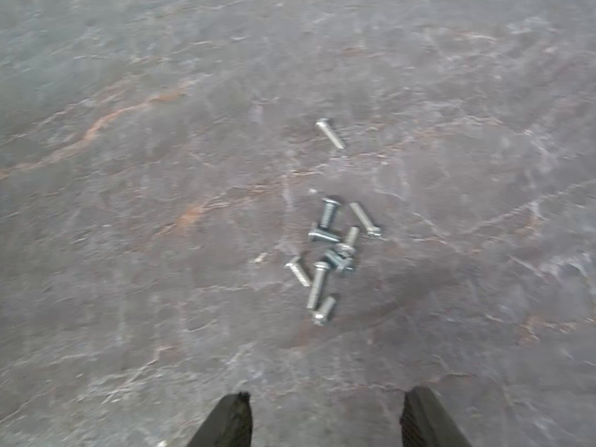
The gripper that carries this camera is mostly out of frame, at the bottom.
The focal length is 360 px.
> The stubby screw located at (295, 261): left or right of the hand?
left
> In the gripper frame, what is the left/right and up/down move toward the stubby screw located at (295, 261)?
left by 18 millimeters, then down by 23 millimeters
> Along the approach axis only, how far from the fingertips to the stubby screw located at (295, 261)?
roughly 105 millimeters
